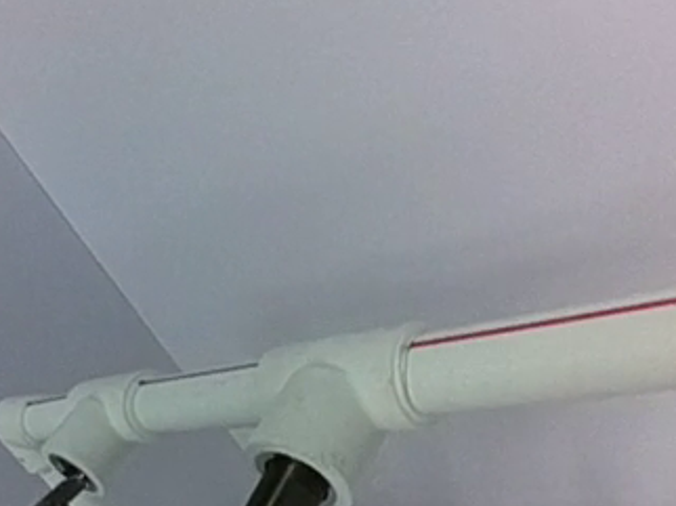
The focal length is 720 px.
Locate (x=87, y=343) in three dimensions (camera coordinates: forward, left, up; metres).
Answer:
(0.683, 0.249, -0.088)

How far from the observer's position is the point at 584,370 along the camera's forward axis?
17.6 cm

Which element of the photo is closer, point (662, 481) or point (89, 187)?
point (662, 481)

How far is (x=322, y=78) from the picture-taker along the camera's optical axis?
48.0 cm

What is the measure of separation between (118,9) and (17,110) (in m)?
0.186

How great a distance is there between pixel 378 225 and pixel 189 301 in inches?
9.38

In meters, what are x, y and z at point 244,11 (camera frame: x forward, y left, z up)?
(0.476, 0.060, 0.166)

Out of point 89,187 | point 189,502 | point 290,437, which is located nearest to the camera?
point 290,437

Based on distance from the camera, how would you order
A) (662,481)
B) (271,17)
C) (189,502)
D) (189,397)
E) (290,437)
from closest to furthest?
(290,437), (189,397), (271,17), (662,481), (189,502)

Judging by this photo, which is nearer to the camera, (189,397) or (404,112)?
(189,397)

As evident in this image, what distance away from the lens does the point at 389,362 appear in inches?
8.58

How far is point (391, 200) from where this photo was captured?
1.686 feet

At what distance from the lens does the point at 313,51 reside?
47.2 cm

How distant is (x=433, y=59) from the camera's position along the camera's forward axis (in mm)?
438

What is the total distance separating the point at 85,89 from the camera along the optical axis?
1.899ft

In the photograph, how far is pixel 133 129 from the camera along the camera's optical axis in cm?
58.1

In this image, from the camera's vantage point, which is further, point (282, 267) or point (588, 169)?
point (282, 267)

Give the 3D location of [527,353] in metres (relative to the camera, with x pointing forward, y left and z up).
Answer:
(0.188, -0.051, -0.026)

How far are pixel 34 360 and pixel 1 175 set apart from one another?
18.6cm

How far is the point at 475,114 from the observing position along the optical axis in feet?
1.467

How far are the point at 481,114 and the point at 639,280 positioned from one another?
0.151 meters

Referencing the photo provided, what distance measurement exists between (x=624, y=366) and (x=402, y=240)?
14.22 inches

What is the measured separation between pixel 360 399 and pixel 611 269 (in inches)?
11.90
